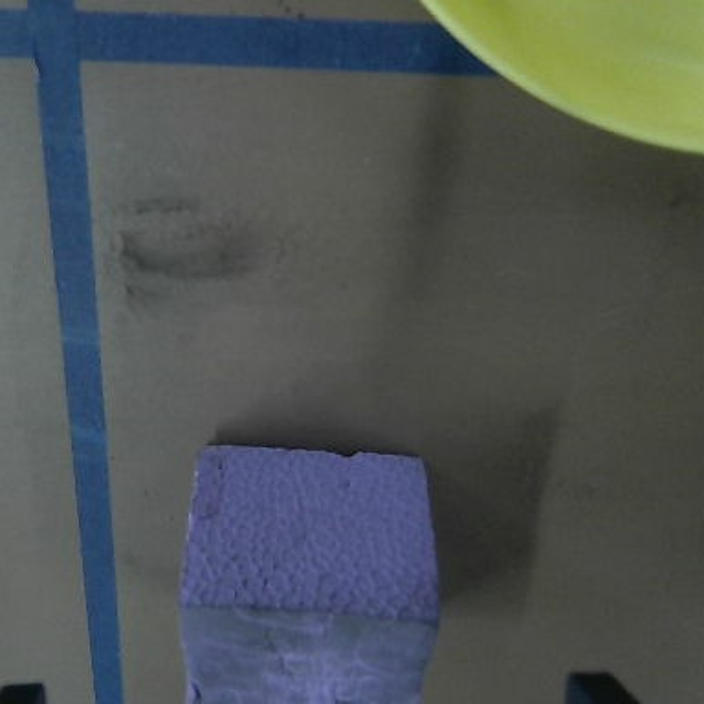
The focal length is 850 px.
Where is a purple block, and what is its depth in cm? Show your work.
Pixel: (316, 638)
Opposite edges: (180, 610), (436, 630)
Apparent size = √((436 − 180)² + (630 − 610)²) = 257 px
Physical size ≈ 5.4 cm
Distance = focal length × physical size / apparent size = 850 × 5.4 / 257 = 17.9 cm
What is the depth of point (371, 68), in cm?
17.7
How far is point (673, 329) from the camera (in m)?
0.198
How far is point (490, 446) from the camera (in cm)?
22.1
